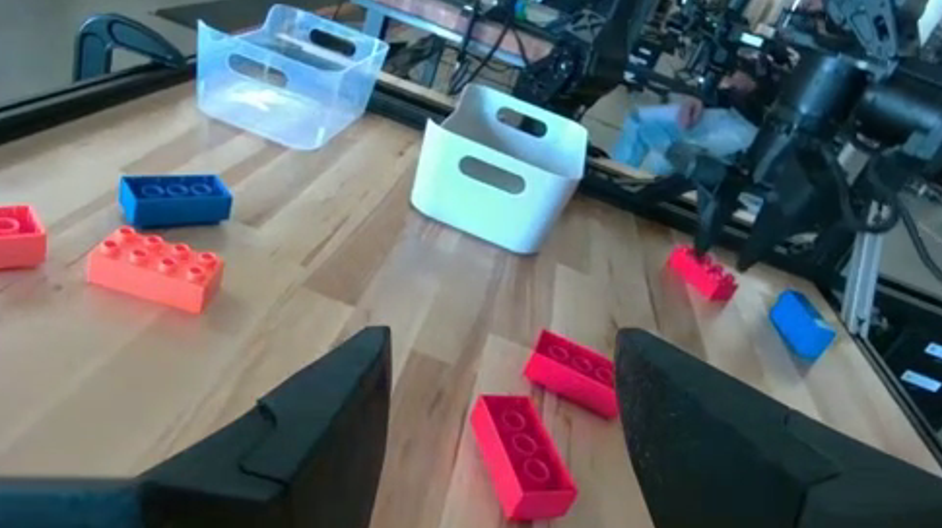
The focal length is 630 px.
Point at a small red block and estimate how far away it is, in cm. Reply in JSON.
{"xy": [6, 235], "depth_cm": 32.5}
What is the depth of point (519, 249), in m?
0.545
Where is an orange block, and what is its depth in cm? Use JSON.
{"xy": [148, 266], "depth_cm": 34.3}
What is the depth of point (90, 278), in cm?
34.5
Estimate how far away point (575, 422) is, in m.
0.378
